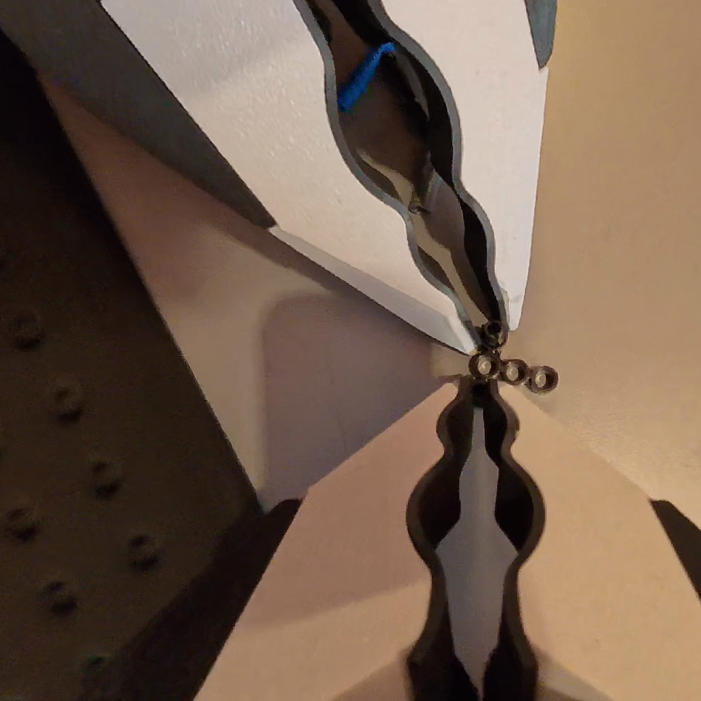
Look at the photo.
Could you check if the spot at (398, 141) is closer to the camera than 40 cm?
yes
Could you check if the spot at (173, 505) is closer to the camera than 10 cm?
no
Could you check if the spot at (186, 297) is closer to the camera than 8 cm?
no
